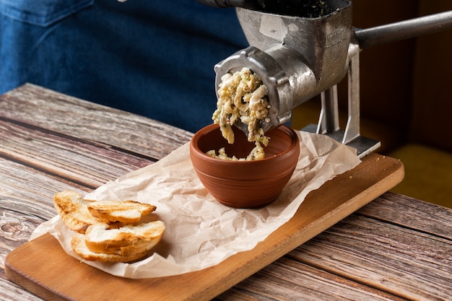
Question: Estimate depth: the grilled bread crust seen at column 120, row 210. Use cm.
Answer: 103

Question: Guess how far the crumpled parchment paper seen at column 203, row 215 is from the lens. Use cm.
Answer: 109

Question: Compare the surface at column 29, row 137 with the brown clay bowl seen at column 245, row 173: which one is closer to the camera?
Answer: brown clay bowl seen at column 245, row 173

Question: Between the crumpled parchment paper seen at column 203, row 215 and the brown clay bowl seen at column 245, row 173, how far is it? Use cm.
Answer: 6

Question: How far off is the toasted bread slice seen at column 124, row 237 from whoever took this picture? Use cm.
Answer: 99

